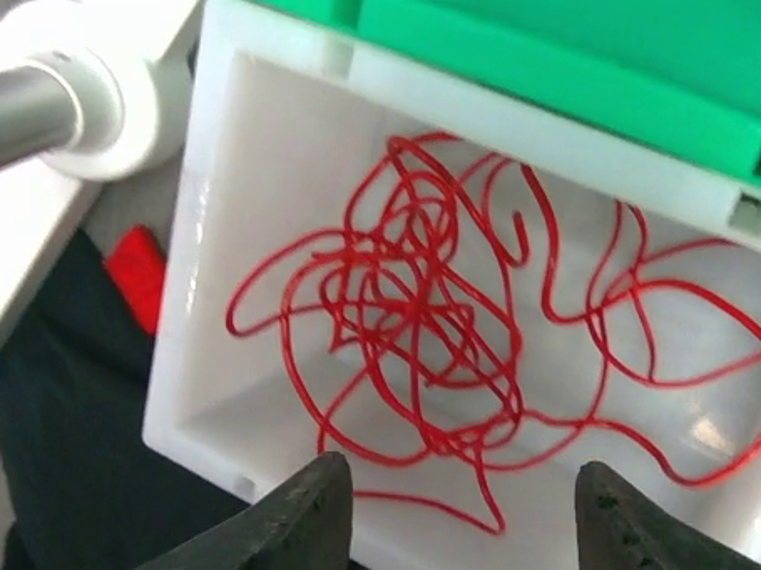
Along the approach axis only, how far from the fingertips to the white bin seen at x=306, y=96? Approx. 8.8 centimetres
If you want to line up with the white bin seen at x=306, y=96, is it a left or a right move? Left
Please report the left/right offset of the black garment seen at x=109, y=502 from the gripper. Left: 14.2 centimetres
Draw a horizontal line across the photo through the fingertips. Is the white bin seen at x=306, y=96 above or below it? Above
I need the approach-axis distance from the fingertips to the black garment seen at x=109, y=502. Approx. 6.5 centimetres
